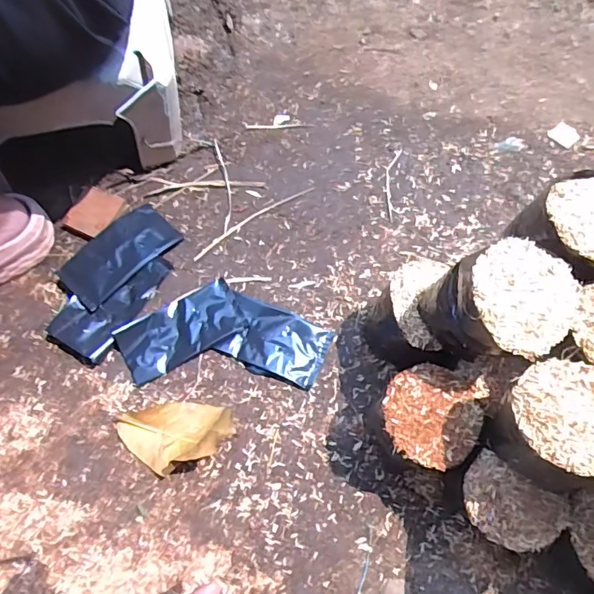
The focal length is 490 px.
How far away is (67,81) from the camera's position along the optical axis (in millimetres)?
510

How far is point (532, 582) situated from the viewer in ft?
1.706

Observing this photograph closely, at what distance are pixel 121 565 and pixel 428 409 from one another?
369mm

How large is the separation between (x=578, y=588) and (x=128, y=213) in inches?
26.20

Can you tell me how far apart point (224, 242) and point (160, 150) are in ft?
0.473

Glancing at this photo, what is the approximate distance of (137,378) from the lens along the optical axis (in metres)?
0.589

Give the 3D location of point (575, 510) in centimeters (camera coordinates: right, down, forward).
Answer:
(25.5, 19.5, 45.1)

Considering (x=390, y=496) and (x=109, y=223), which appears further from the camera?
(x=109, y=223)

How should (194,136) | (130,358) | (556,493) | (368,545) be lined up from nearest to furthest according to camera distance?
(556,493) → (368,545) → (130,358) → (194,136)

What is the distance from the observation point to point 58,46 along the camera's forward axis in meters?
0.454

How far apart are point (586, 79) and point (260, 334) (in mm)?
602

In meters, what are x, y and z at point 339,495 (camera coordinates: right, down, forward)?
(0.047, 0.220, 0.544)

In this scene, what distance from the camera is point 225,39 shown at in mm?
723

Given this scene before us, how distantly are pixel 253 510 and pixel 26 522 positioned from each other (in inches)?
9.86

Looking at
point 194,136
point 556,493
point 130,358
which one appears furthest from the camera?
point 194,136

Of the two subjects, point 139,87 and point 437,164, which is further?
point 437,164

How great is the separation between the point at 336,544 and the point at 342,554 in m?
0.012

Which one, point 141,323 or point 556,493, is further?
point 141,323

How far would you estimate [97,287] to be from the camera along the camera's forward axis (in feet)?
1.961

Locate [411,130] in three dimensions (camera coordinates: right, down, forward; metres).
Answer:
(0.162, -0.234, 0.693)

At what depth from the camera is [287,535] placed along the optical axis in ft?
1.760

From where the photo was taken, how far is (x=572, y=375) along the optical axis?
385mm

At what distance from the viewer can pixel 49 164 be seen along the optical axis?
2.001 feet
